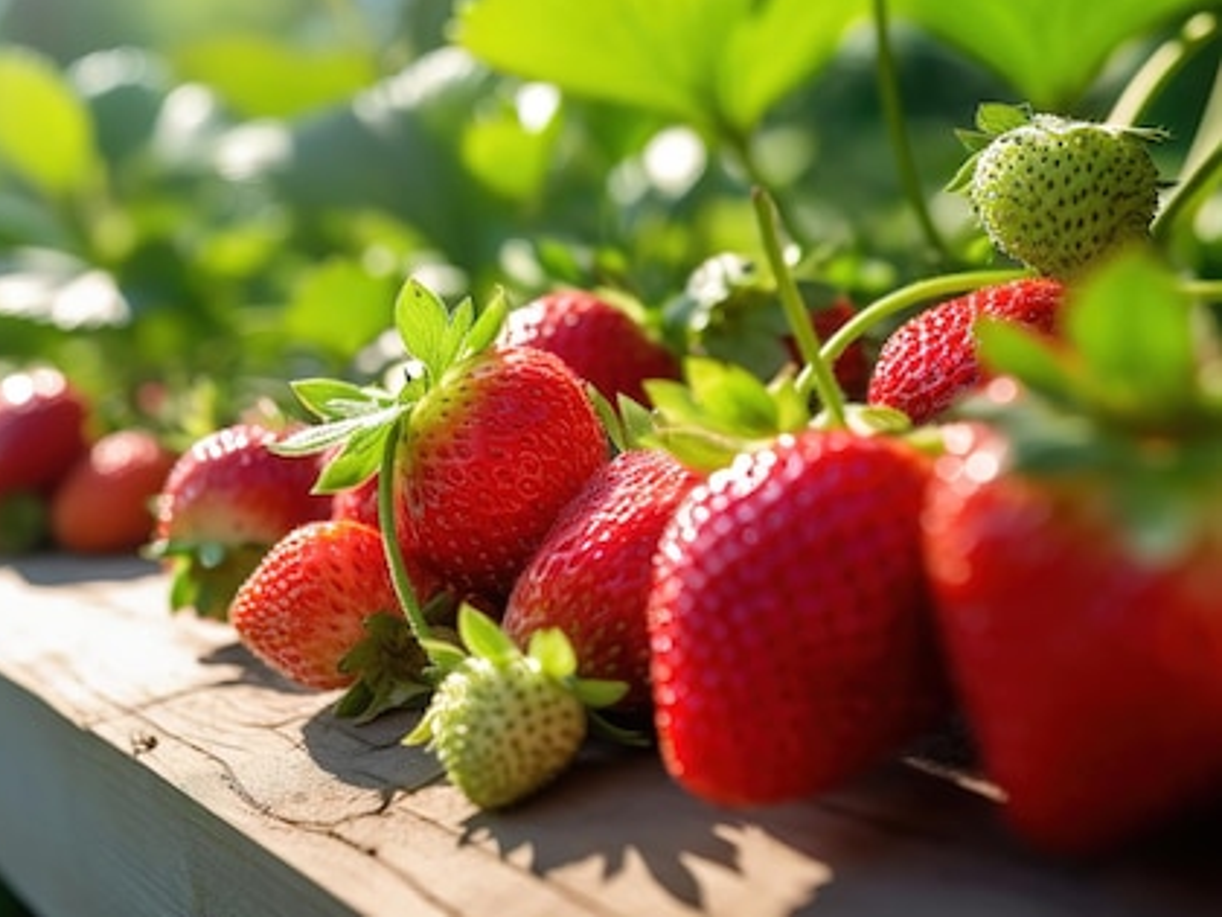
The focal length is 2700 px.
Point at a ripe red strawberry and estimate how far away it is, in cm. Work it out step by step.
Location: (1077, 644)
Edges: (984, 426), (1150, 825)
Apparent size = √((1150 - 984)² + (825 - 426)²) = 432 px
Physical size ≈ 3.7 cm
Depth = focal length × physical size / apparent size = 2700 × 3.7 / 432 = 23.1 cm
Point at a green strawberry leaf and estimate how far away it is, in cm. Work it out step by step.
Location: (667, 16)
Edges: (452, 21), (862, 10)
Apparent size = √((862 - 452)² + (21 - 10)²) = 410 px
Physical size ≈ 5.9 cm
Depth = focal length × physical size / apparent size = 2700 × 5.9 / 410 = 38.9 cm
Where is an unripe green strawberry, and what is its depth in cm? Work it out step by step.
Location: (1057, 187)
Edges: (964, 164), (1156, 211)
Apparent size = √((1156 - 964)² + (211 - 164)²) = 198 px
Physical size ≈ 2.1 cm
Depth = focal length × physical size / apparent size = 2700 × 2.1 / 198 = 28.6 cm
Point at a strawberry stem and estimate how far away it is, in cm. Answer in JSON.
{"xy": [891, 82], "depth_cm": 38.2}
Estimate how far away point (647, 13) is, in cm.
38.7
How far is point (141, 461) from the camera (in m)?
0.462
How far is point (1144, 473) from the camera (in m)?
0.224
